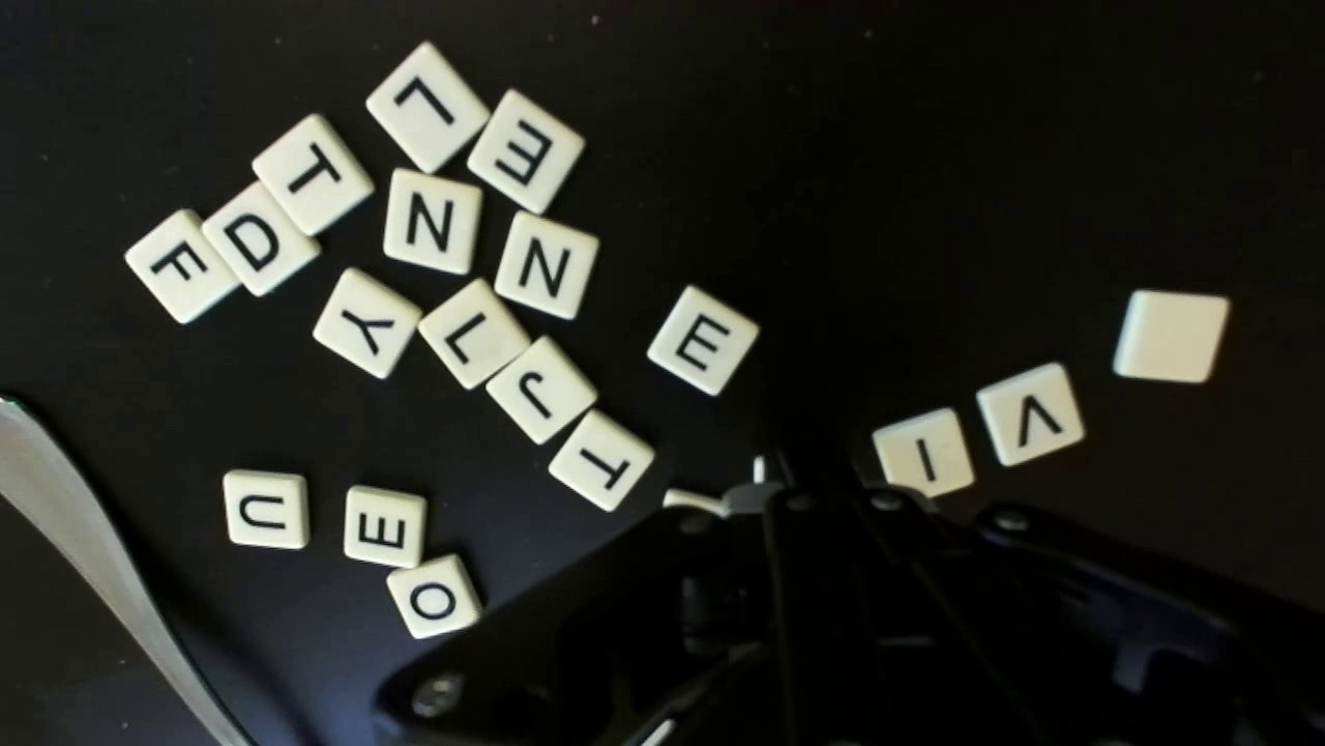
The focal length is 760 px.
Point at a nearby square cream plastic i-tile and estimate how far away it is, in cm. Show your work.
Pixel: (923, 452)
Edge pixels: (882, 470), (965, 444)
Size in pixels = √((965 − 882)² + (470 − 444)²) = 87 px
Physical size ≈ 2.0 cm
Distance = focal length × physical size / size in pixels = 760 × 2.0 / 87 = 17.5 cm
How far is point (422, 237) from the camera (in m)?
0.165
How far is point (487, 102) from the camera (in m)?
0.158
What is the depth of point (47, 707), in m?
0.210
